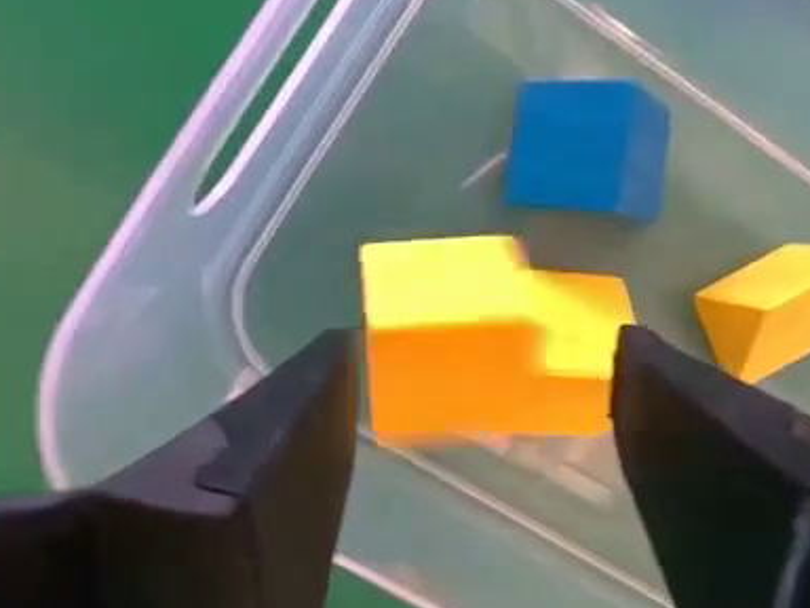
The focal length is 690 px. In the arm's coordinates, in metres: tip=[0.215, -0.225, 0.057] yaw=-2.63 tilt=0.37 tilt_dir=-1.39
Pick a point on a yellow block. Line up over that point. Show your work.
Yellow block: pixel (463, 353)
Spot straight below the gripper: (470, 340)
Error right in the picture ≈ -0.001 m
Error up in the picture ≈ -0.003 m
Picture right, in the arm's axes = (cos(yaw), sin(yaw)) = (cos(-2.63), sin(-2.63)) = (-0.872, -0.490)
Picture up, in the arm's axes = (-sin(yaw), cos(yaw)) = (0.490, -0.872)
Move = error right × picture right + error up × picture up = -0.001 × (-0.872, -0.490) + (-0.003) × (0.490, -0.872) = (-0.001, 0.003) m
Goal = tip + move = (0.215, -0.225) + (-0.001, 0.003) = (0.214, -0.222) m
Length of the move = √((-0.001)² + 0.003²) = 0.003 m
Already lined up (within 0.02 m)? 0.003 < 0.02, so yes
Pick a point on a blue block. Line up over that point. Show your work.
Blue block: pixel (585, 146)
Spot straight below the gripper: (470, 340)
Error right in the picture ≈ 0.033 m
Error up in the picture ≈ 0.040 m
Picture right, in the arm's axes = (cos(yaw), sin(yaw)) = (cos(-2.63), sin(-2.63)) = (-0.872, -0.490)
Picture up, in the arm's axes = (-sin(yaw), cos(yaw)) = (0.490, -0.872)
Move = error right × picture right + error up × picture up = 0.033 × (-0.872, -0.490) + 0.040 × (0.490, -0.872) = (-0.009, -0.051) m
Goal = tip + move = (0.215, -0.225) + (-0.009, -0.051) = (0.206, -0.276) m
Length of the move = √((-0.009)² + (-0.051)²) = 0.052 m
Already lined up (within 0.02 m)? 0.052 ≥ 0.02, so no
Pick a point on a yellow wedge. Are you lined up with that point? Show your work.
Yellow wedge: pixel (783, 305)
Spot straight below the gripper: (470, 340)
Error right in the picture ≈ 0.082 m
Error up in the picture ≈ 0.002 m
Picture right, in the arm's axes = (cos(yaw), sin(yaw)) = (cos(-2.63), sin(-2.63)) = (-0.872, -0.490)
Picture up, in the arm's axes = (-sin(yaw), cos(yaw)) = (0.490, -0.872)
Move = error right × picture right + error up × picture up = 0.082 × (-0.872, -0.490) + 0.002 × (0.490, -0.872) = (-0.071, -0.042) m
Goal = tip + move = (0.215, -0.225) + (-0.071, -0.042) = (0.144, -0.267) m
Length of the move = √((-0.071)² + (-0.042)²) = 0.082 m
Lined up (within 0.02 m)? 0.082 ≥ 0.02, so no
